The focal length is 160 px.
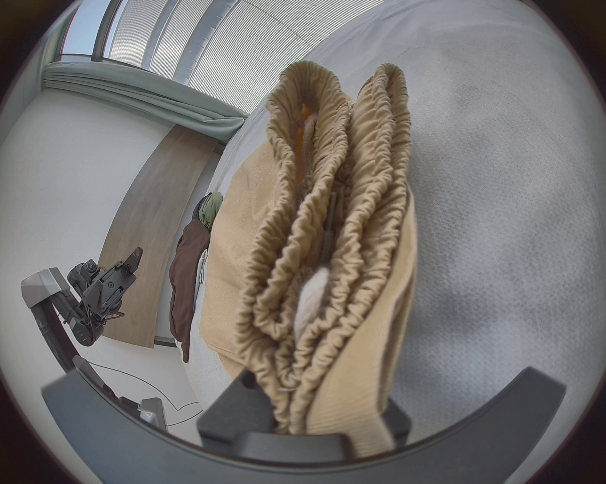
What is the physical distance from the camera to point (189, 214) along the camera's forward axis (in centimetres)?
88.9

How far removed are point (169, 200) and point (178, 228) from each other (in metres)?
0.192

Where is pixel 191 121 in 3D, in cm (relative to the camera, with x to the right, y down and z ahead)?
(-79.1, -86.2, 85.8)

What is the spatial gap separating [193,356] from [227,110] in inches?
54.70

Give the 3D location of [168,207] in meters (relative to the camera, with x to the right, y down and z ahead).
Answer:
(-0.803, -0.214, 0.803)

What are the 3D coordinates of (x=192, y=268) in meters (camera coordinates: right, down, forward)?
(-0.287, 0.067, 0.378)

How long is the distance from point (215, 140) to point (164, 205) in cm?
70.5

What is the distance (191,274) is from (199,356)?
8.34 inches

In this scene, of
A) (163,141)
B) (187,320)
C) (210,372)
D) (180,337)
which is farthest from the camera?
(163,141)

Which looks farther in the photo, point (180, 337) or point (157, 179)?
point (157, 179)

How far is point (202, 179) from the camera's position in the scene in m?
0.994

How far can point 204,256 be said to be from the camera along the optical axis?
38.2 cm

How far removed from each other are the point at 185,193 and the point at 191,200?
61mm

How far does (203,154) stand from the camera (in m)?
1.027

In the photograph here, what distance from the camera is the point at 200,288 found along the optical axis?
35.9 cm

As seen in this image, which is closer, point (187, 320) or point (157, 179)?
point (187, 320)

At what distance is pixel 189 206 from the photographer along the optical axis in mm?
901

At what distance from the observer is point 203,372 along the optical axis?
8.23 inches

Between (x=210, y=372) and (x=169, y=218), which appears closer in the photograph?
(x=210, y=372)

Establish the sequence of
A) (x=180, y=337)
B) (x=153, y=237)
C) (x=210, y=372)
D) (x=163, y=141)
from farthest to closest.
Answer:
1. (x=163, y=141)
2. (x=153, y=237)
3. (x=180, y=337)
4. (x=210, y=372)

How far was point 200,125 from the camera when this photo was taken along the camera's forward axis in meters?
0.900

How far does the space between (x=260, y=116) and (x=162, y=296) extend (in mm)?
965

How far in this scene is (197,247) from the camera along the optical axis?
0.407 m
